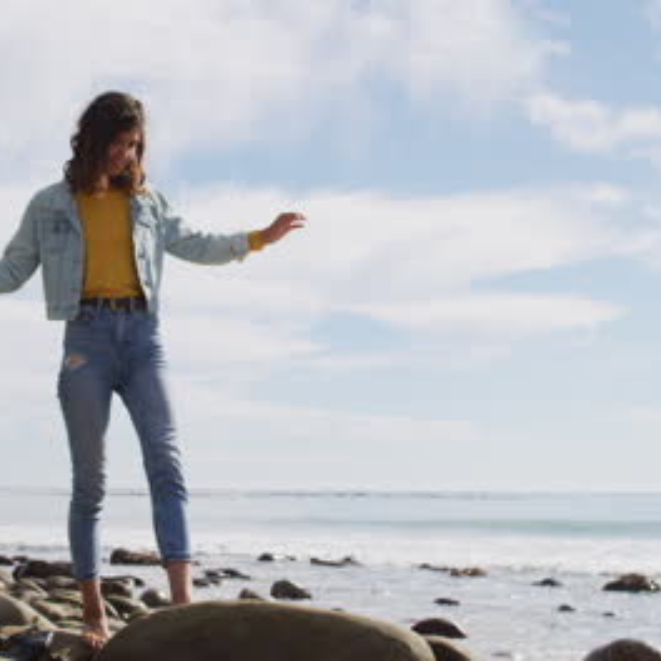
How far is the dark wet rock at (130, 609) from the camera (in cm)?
907.0
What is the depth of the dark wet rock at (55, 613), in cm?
747.5
